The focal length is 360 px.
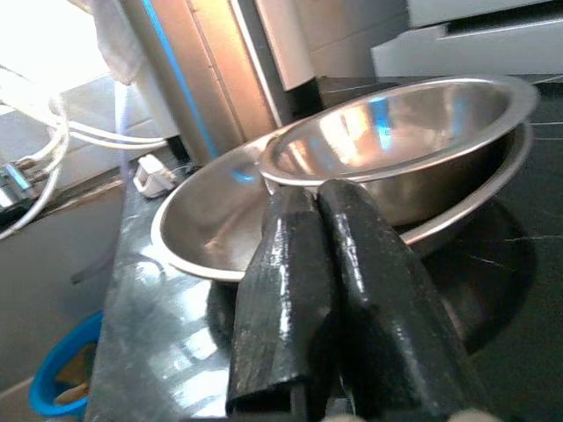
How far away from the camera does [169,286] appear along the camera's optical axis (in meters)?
0.195

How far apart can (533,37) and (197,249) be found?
35.3cm

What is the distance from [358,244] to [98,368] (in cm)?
14.7

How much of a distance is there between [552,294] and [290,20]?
370 millimetres

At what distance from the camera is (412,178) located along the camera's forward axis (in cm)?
12.8

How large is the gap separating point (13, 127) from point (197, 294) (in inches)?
17.43

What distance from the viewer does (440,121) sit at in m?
0.183

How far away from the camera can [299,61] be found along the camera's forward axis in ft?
1.343

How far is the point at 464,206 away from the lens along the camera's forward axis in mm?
119

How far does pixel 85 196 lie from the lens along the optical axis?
477 millimetres

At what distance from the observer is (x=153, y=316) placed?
0.176m

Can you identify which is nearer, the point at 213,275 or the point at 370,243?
the point at 370,243

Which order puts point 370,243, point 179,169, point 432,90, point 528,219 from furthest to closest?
point 179,169, point 432,90, point 528,219, point 370,243

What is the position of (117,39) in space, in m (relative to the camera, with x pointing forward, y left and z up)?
(0.358, 0.167, 0.171)

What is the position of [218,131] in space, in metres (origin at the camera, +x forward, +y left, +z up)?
(0.315, 0.055, 0.067)

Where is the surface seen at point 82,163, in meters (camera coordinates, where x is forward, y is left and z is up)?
(0.508, 0.288, 0.061)

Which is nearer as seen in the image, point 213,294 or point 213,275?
point 213,275

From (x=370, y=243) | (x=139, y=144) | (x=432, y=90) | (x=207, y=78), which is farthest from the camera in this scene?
(x=139, y=144)

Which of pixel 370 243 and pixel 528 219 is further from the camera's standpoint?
pixel 528 219

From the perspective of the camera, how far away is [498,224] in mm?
154

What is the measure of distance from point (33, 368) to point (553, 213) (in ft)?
2.177

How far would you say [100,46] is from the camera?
0.356 metres
